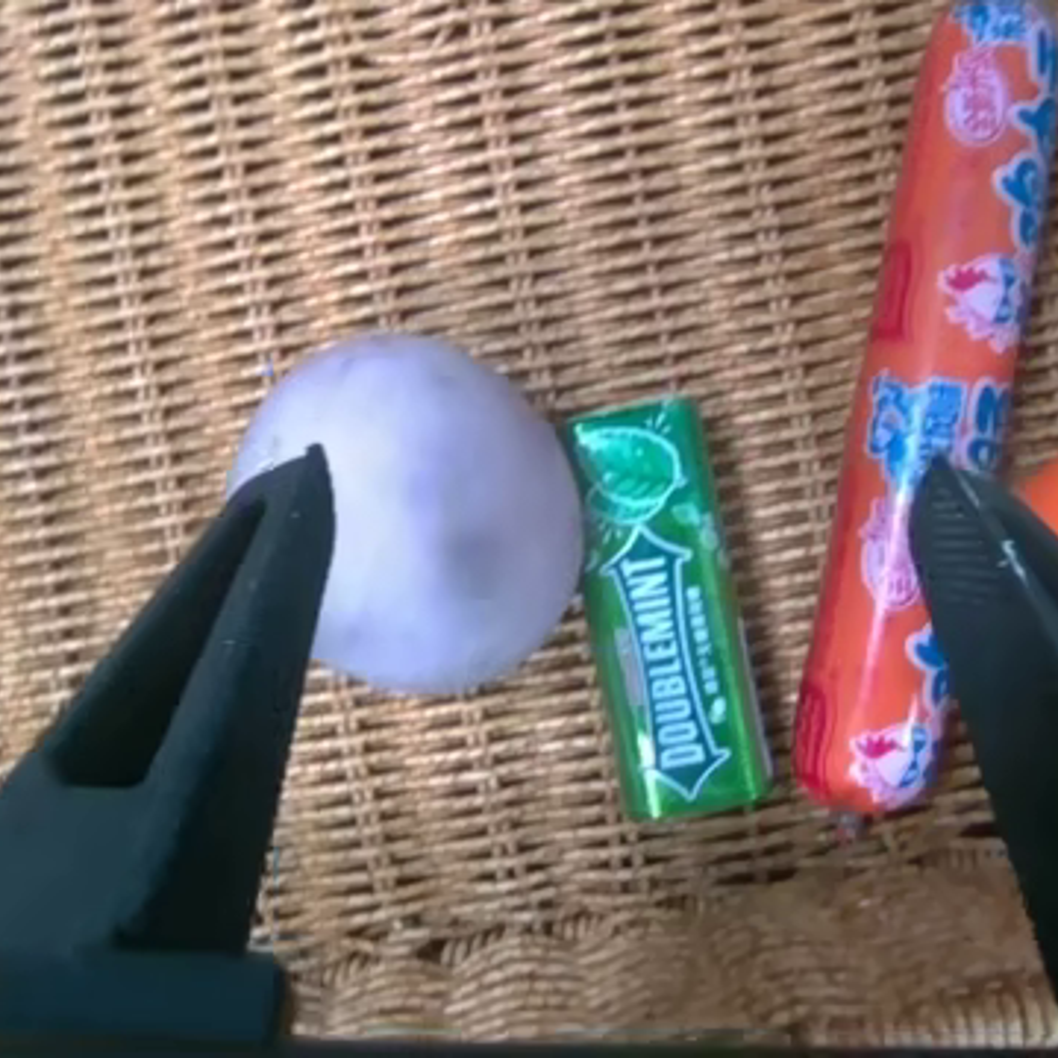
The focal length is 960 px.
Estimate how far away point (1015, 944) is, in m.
0.171
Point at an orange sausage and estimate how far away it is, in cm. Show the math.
Pixel: (977, 160)
Endpoints: (859, 389), (1003, 418)
Apparent span = √((1003 - 859)² + (418 - 389)²) = 147 px
True span ≈ 2.7 cm
Distance from the camera = focal length × true span / apparent span = 960 × 2.7 / 147 = 17.6 cm
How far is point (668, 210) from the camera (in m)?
0.211
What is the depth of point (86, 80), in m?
0.212
